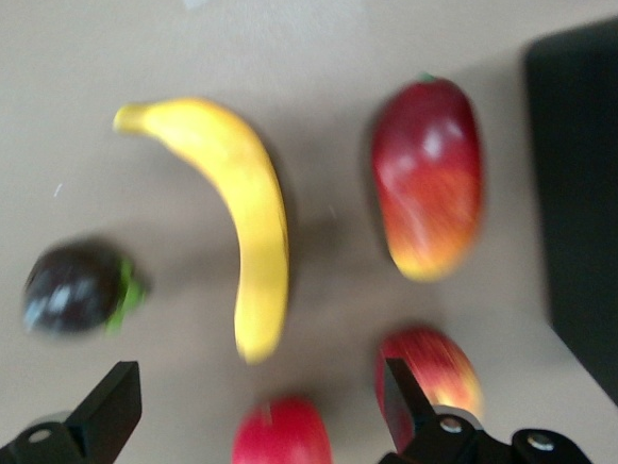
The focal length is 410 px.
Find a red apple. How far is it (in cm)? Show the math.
Pixel: (283, 431)
Edges: (238, 430), (324, 430)
Size in the image = 324 − 238 = 86 px
Physical size ≈ 6.5 cm
Distance from the camera = focal length × physical size / size in the image = 410 × 6.5 / 86 = 31.0 cm
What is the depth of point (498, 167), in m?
0.28
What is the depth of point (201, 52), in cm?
25.1
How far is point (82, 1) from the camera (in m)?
0.24
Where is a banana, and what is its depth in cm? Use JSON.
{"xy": [200, 131], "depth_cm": 23.4}
